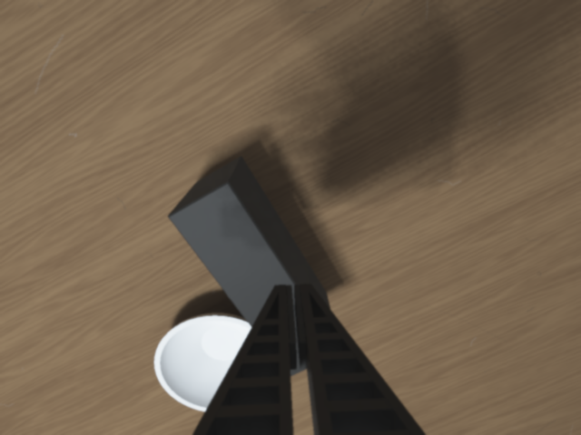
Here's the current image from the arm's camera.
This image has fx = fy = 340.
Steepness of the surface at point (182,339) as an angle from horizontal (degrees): 42
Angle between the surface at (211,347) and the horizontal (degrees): 0
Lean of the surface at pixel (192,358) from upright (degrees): 54
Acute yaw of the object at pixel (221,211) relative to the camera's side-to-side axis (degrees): 61
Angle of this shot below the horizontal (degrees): 69
